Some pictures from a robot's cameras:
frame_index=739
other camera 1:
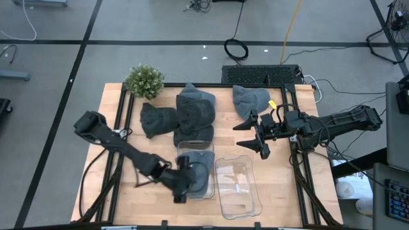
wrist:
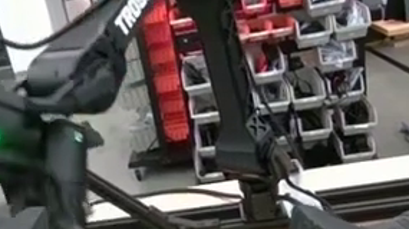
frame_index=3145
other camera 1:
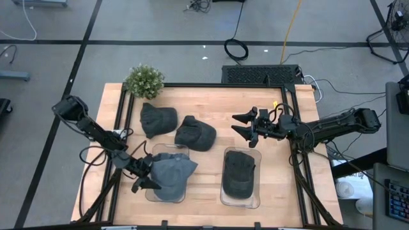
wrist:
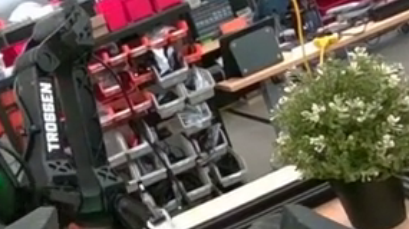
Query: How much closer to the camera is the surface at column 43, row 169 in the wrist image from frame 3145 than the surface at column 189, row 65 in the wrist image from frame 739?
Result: 1.95 m
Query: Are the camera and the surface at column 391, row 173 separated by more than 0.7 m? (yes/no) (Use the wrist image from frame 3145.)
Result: no
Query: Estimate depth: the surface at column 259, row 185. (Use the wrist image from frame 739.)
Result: 0.69 m
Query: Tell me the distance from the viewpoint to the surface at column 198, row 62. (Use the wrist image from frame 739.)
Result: 2.48 m
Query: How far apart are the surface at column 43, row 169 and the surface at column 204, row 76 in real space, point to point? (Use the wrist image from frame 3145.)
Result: 1.84 m
